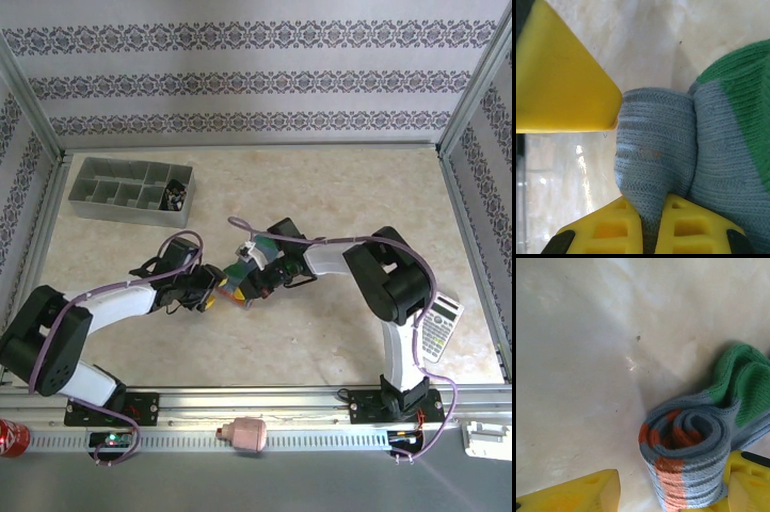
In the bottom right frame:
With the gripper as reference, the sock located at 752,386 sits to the right.
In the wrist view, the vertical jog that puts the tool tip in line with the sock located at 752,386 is 23mm up.
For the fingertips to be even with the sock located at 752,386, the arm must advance 48mm.
